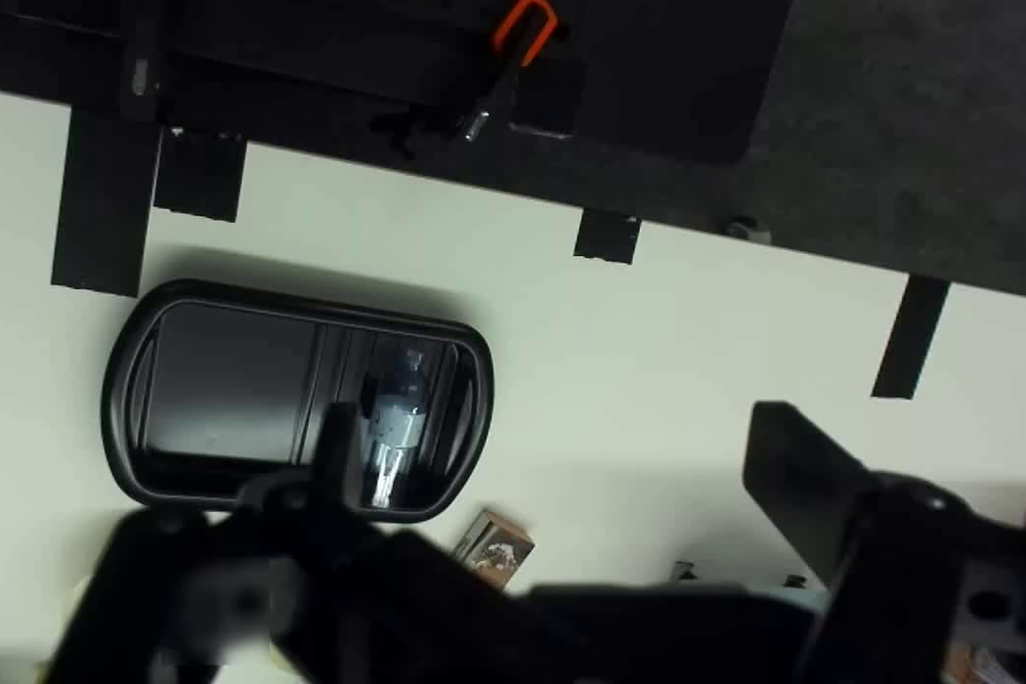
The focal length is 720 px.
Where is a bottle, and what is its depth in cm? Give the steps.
Pixel: (398, 413)
Opposite edges: (383, 507), (409, 347)
Span in the image = sqrt((409 - 383)^2 + (507 - 347)^2) = 162 px
True span ≈ 11.5 cm
Distance from the camera = focal length * true span / span in the image = 720 * 11.5 / 162 = 51.1 cm
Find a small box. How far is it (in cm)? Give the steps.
Pixel: (493, 548)
Opposite edges: (468, 530), (519, 565)
Span in the image = sqrt((519 - 468)^2 + (565 - 530)^2) = 62 px
True span ≈ 4.5 cm
Distance from the camera = focal length * true span / span in the image = 720 * 4.5 / 62 = 52.3 cm
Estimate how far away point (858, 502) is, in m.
0.121
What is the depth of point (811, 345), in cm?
60.4
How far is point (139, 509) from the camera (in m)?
0.487
